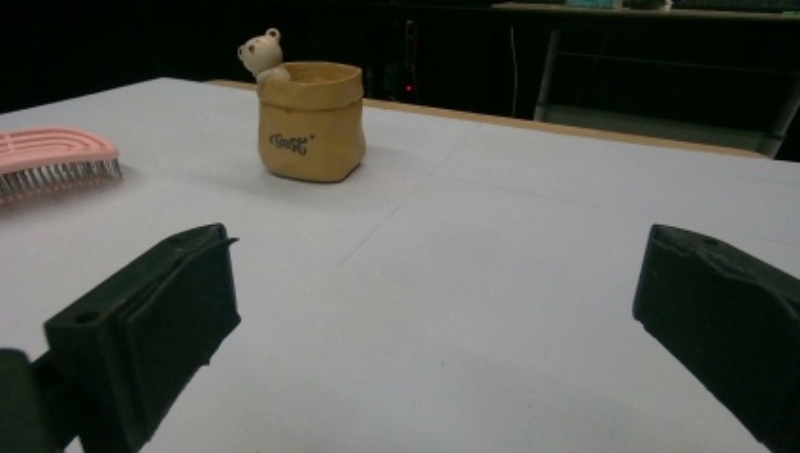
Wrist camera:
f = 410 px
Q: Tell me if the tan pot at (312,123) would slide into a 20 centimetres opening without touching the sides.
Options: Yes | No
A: Yes
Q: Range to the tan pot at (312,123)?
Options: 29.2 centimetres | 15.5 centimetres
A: 29.2 centimetres
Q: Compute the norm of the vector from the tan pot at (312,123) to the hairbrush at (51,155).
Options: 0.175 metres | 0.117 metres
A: 0.175 metres
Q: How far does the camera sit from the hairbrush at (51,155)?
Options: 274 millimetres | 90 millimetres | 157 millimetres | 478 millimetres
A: 274 millimetres
